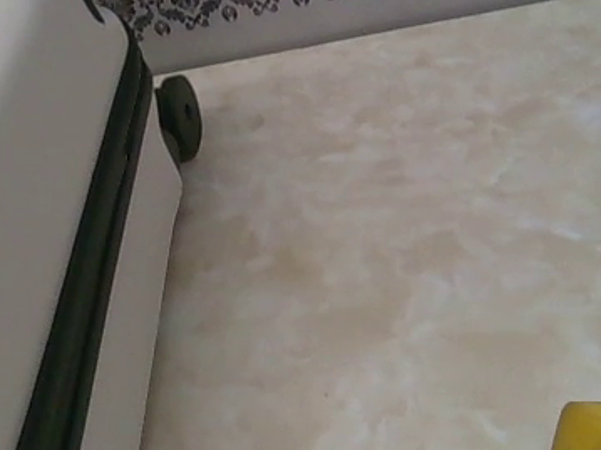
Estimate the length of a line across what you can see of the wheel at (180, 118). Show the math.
True span ≈ 6.2 cm
Opposite edges: (171, 76), (189, 160)
Span in the image = sqrt((189 - 171)^2 + (160 - 76)^2) = 86 px
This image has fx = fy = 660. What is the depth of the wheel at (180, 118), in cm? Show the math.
Depth = focal length * true span / span in the image = 660 * 6.2 / 86 = 47.6 cm
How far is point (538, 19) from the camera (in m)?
0.48
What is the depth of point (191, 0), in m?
0.53
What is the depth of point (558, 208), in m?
0.37
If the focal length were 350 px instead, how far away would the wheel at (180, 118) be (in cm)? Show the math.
Depth = focal length * true span / span in the image = 350 * 6.2 / 86 = 25.2 cm
